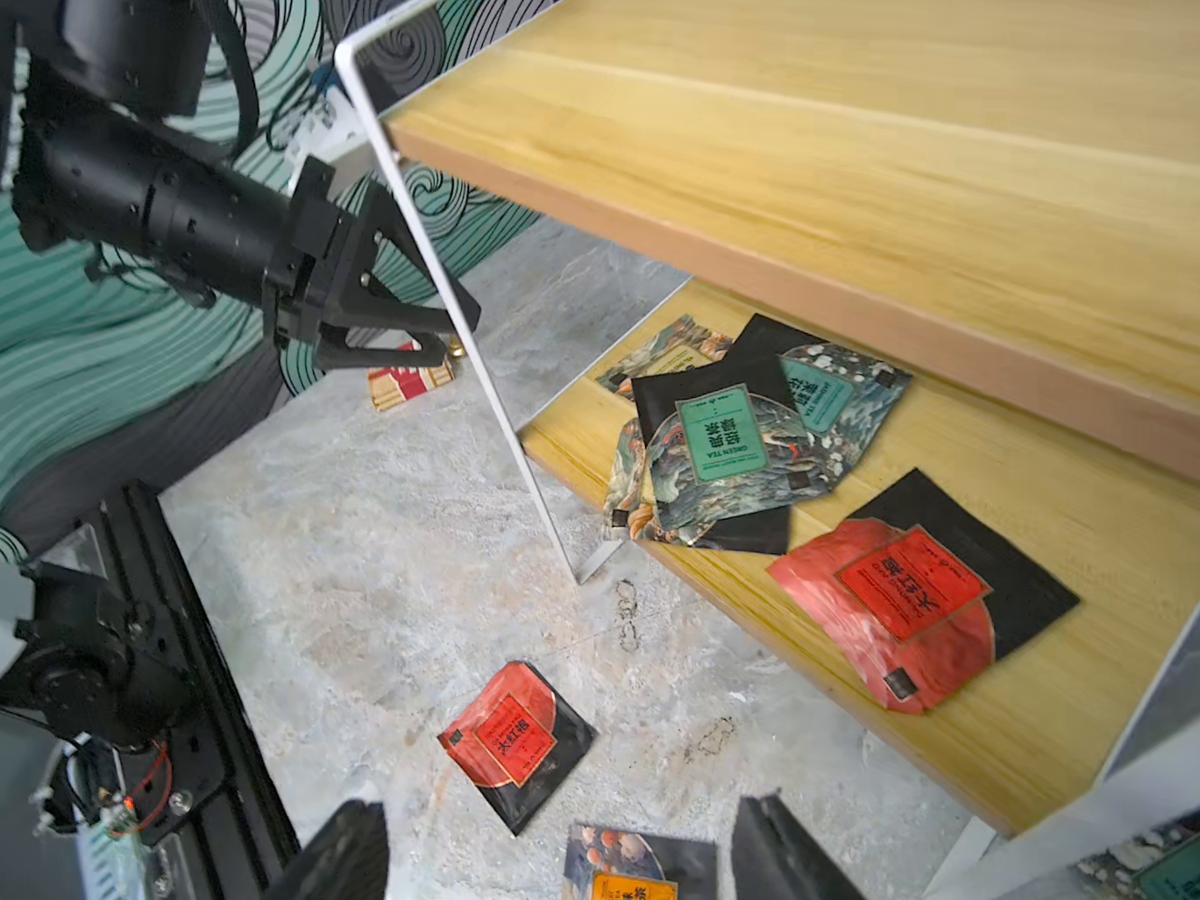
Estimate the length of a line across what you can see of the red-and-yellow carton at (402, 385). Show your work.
Real span ≈ 9.3 cm
Endpoints: (370, 391), (453, 378)
Span in the image = sqrt((453 - 370)^2 + (391 - 378)^2) = 84 px
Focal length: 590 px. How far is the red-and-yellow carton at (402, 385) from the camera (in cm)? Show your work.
Depth = focal length * real span / span in the image = 590 * 9.3 / 84 = 65.3 cm
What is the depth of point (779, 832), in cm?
8.6
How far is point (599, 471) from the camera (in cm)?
32.2
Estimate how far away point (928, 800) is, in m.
0.34
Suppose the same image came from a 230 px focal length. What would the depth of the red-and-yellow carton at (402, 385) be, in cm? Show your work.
Depth = focal length * real span / span in the image = 230 * 9.3 / 84 = 25.5 cm
